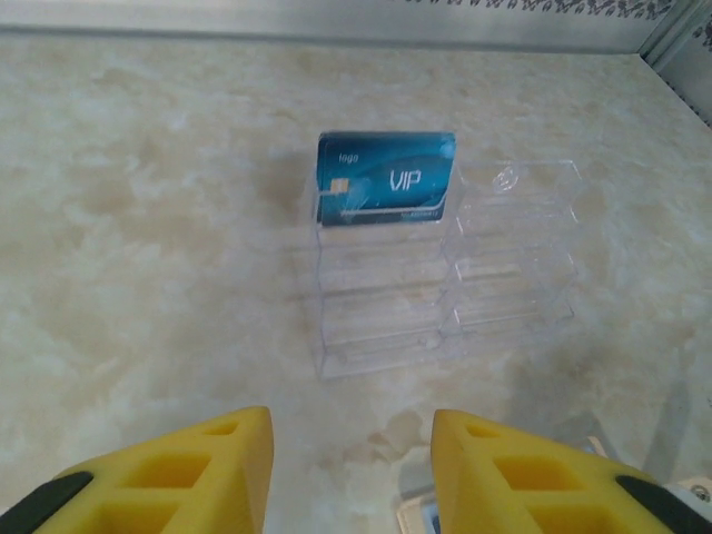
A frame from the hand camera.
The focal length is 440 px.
Input: Find the true width of the blue credit card located at 376,177.
A. 0.058 meters B. 0.218 meters C. 0.112 meters
Output: A
Input: depth of the blue credit card located at 376,177
A. 0.271 meters B. 0.411 meters C. 0.178 meters D. 0.118 meters
Output: A
